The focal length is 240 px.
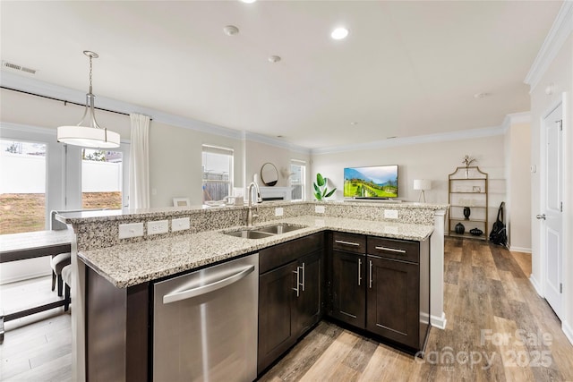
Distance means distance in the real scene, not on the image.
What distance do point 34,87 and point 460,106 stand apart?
6558mm

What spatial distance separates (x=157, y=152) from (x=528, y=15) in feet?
17.1

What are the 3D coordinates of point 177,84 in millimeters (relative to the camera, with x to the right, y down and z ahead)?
(-1504, -1473, 3342)

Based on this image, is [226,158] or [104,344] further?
[226,158]

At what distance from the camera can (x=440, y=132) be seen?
6.23m

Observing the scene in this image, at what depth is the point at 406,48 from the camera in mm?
2463

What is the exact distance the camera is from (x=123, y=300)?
1016mm

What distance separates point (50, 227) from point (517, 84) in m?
6.82

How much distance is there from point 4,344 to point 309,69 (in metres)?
3.89

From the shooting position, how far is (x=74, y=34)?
2.25 metres

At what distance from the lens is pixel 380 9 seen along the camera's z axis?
6.31 ft

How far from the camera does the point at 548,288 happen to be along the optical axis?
2.62 metres

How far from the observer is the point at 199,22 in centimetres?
210

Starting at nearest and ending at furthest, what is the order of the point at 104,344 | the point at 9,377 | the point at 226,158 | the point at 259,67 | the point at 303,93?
1. the point at 104,344
2. the point at 9,377
3. the point at 259,67
4. the point at 303,93
5. the point at 226,158

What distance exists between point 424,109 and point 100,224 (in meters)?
4.95

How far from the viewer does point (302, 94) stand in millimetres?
3684

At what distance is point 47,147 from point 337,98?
4367 millimetres

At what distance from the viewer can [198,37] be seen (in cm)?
229

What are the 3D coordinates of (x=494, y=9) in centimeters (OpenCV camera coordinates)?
(165, -144, 192)

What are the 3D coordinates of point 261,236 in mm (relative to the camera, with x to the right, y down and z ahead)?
(-224, 415, 2197)

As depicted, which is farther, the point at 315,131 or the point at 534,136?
the point at 315,131

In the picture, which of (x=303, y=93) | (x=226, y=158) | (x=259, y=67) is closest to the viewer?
(x=259, y=67)

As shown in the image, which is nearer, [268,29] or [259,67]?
[268,29]
